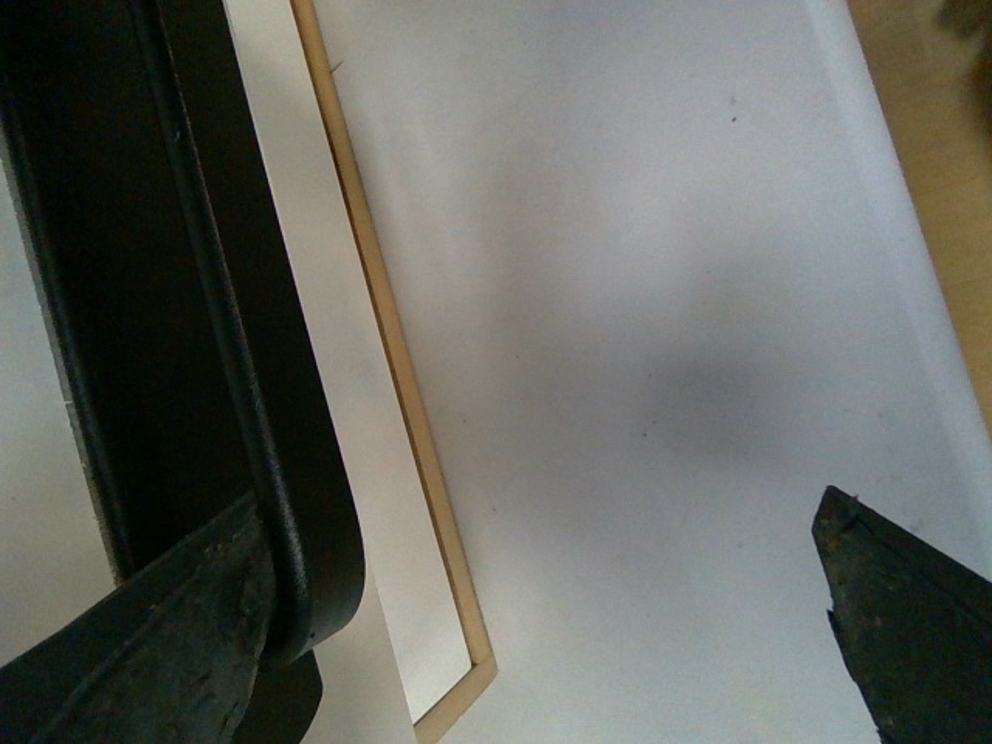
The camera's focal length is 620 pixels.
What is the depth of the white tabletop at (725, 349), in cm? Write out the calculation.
True span ≈ 17.9 cm
Edge pixels: (425, 401), (946, 311)
Span in the image = sqrt((946 - 425)^2 + (401 - 311)^2) = 529 px
Depth = focal length * true span / span in the image = 620 * 17.9 / 529 = 21.0 cm
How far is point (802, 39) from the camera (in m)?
0.177
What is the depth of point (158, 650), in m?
0.069
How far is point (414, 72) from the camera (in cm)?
23.8
